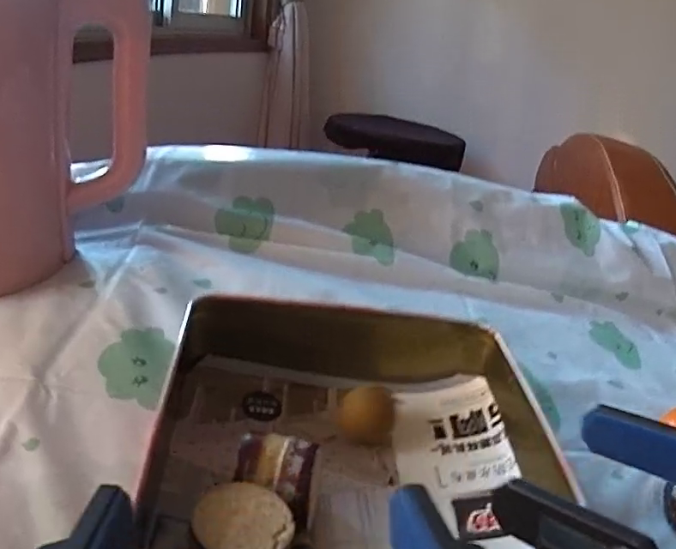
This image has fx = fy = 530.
i need the depth for point column 415, row 77
(A) 513 cm
(B) 243 cm
(C) 1084 cm
(B) 243 cm

i need the depth for point column 381, row 227
(A) 27 cm
(B) 43 cm
(B) 43 cm

i need the depth for point column 210, row 6
(A) 193 cm
(B) 750 cm
(C) 381 cm
(D) 1479 cm
(A) 193 cm

i need the depth for point column 532, row 242
(A) 249 cm
(B) 79 cm
(C) 140 cm
(D) 44 cm
(D) 44 cm

